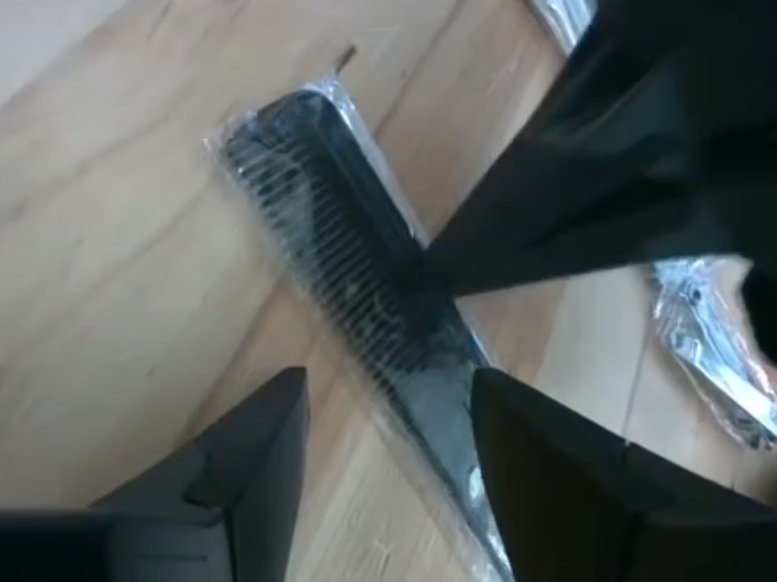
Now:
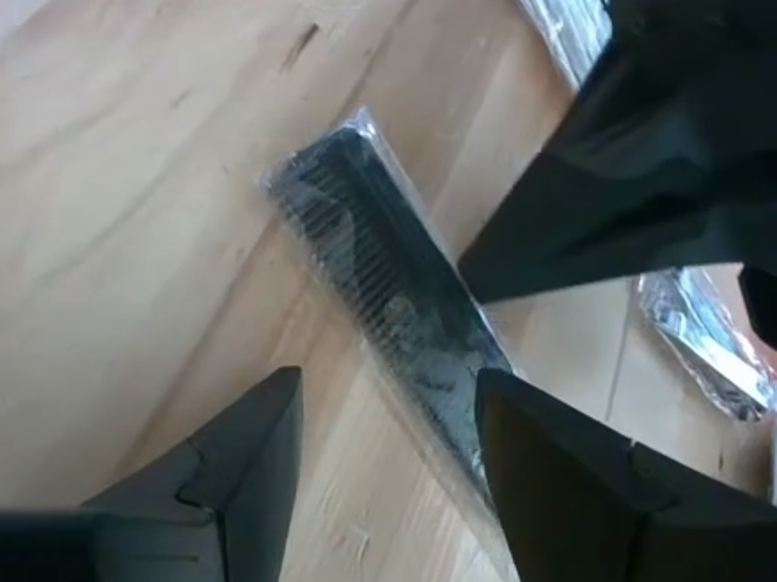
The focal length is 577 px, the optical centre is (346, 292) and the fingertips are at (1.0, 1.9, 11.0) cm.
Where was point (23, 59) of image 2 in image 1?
[77, 76]
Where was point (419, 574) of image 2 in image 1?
out of view
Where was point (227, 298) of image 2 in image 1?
[261, 314]
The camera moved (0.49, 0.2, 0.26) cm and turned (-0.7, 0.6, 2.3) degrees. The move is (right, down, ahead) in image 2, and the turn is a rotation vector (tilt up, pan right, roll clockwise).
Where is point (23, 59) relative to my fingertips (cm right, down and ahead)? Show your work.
Match in image 1: (77, 76)
Lens distortion: small
With the camera's turn undone = (77, 76) rotated by (0.7, -0.6, -2.3) degrees = (60, 78)
Shift in x = 60 - 23 = 37 px
Pixels from centre = 60 - 346 = -286 px
Depth = (focal length × move right - pixels from centre × move ahead) / shift = (577 × 0.49 - (-286) × 0.26) / 37 = (282.73 - (-74.36)) / 37 = 357.09 / 37 = 9.7 cm
Right of the camera = (x - centre x) × depth / focal length = (23 - 346) × 9.7 / 577 = -5.4 cm
Down from the camera = (y - centre y) × depth / focal length = (59 - 292) × 9.7 / 577 = -3.9 cm
From the fingertips = (right, down, depth) - fingertips = (-5.4, -3.9, 9.7) - (1.0, 1.9, 11.0) = (-6.4, -5.8, -1.3) cm
Between the fingers? no
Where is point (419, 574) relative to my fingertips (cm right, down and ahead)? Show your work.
Match in image 1: out of view, so can't triangulate
Depth by eye ≈ 12.0 cm
Right of the camera = (x - centre x) × depth / focal length = (419 - 346) × 12.0 / 577 = 1.5 cm
Down from the camera = (y - centre y) × depth / focal length = (574 - 292) × 12.0 / 577 = 5.9 cm
From the fingertips = (right, down, depth) - fingertips = (1.5, 5.9, 12.0) - (1.0, 1.9, 11.0) = (0.5, 4.0, 1.0) cm
Between the fingers? no
